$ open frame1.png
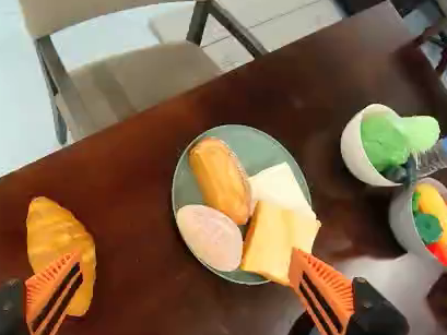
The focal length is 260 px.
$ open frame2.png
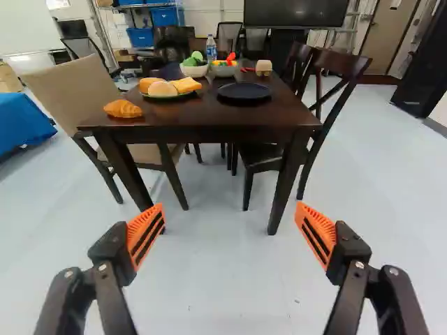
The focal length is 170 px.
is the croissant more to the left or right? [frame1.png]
Left.

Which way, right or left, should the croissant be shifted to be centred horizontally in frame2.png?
Right.

